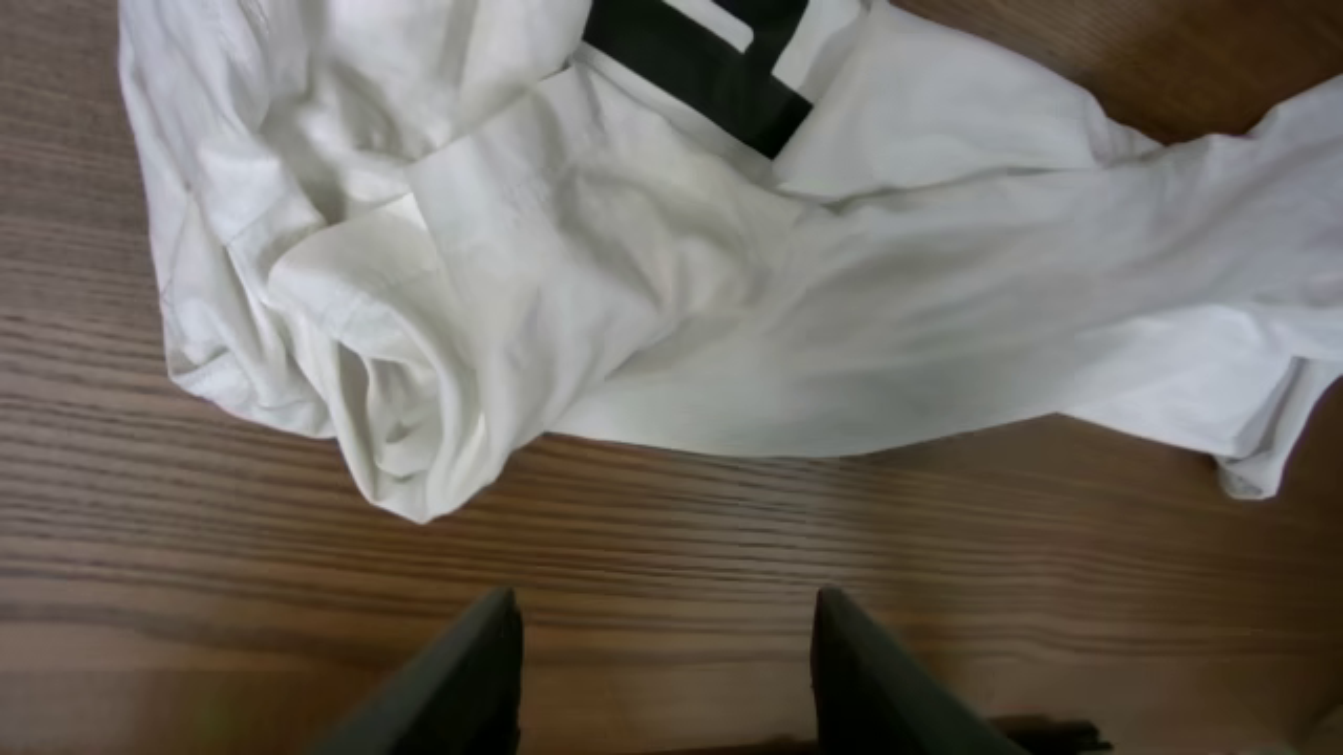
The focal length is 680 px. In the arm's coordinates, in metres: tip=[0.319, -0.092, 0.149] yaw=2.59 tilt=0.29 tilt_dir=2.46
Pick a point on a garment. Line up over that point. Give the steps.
Garment: pixel (492, 252)
Spot straight below the gripper: (558, 325)
Offset right in the picture ≈ -0.016 m
Offset up in the picture ≈ 0.023 m
Picture right, in the arm's axes = (cos(yaw), sin(yaw)) = (cos(2.59), sin(2.59)) = (-0.852, 0.524)
Picture up, in the arm's axes = (-sin(yaw), cos(yaw)) = (-0.524, -0.852)
Move = offset right · picture right + offset up · picture up = -0.016 · (-0.852, 0.524) + 0.023 · (-0.524, -0.852) = (0.002, -0.028) m
Target = tip + move = (0.319, -0.092) + (0.002, -0.028) = (0.321, -0.120) m
Length of the move = √(0.002² + (-0.028)²) = 0.028 m
Already lined up (within 0.02 m)? 0.028 ≥ 0.02, so no
